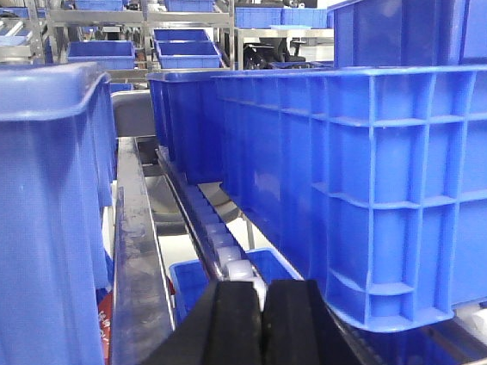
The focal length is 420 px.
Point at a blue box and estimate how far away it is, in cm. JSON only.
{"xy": [391, 180], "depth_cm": 25.3}
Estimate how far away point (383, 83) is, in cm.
23.3
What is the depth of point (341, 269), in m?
0.29
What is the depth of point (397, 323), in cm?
26.4
